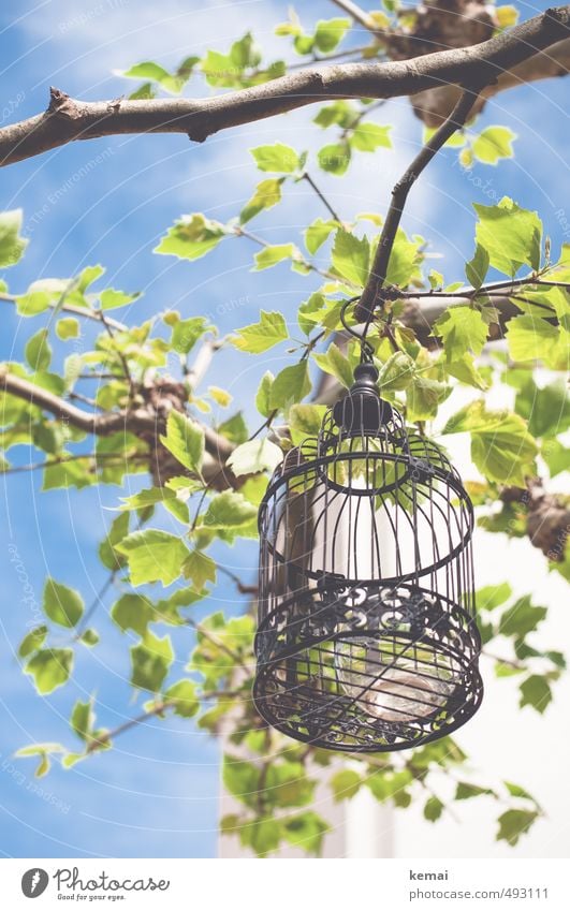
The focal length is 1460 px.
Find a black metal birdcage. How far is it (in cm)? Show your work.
Pixel: (366, 585)
Endpoints: (363, 363), (369, 749)
Size in pixels = sqrt((369 - 363)^2 + (749 - 363)^2) = 386 px
Physical size: about 25.6 cm
Depth = focal length * physical size / size in pixels = 1460 * 25.6 / 386 = 96.8 cm
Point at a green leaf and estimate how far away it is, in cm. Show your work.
Pixel: (496, 442)
Endpoints: (462, 409), (528, 473)
Size in pixels = sqrt((528 - 462)^2 + (473 - 409)^2) = 92 px
Physical size: about 6.8 cm
Depth = focal length * physical size / size in pixels = 1460 * 6.8 / 92 = 107.9 cm
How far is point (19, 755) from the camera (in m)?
1.404
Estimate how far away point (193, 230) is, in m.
1.257
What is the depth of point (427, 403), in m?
1.052
